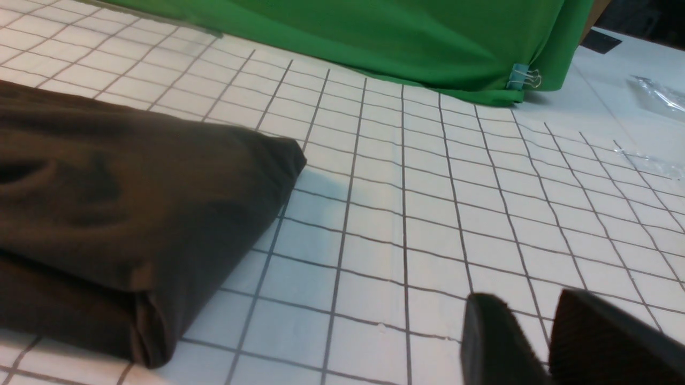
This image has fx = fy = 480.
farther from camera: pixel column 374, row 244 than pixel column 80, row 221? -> Yes.
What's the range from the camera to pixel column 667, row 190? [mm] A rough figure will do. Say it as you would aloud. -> Five hundred seventy-eight millimetres.
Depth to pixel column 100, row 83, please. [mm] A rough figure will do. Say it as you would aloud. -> Four hundred eighty-two millimetres.
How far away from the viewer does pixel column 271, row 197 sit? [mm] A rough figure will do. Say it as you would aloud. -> Three hundred thirty-two millimetres.
